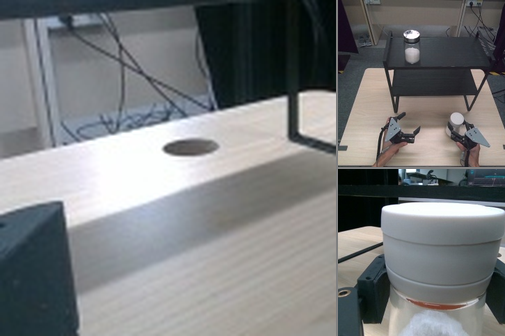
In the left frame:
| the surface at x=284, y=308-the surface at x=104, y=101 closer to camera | The surface at x=284, y=308 |
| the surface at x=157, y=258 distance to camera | 0.337 meters |
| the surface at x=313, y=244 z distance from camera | 0.333 meters |
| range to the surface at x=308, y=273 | 0.303 meters |
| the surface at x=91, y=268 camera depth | 0.332 meters |
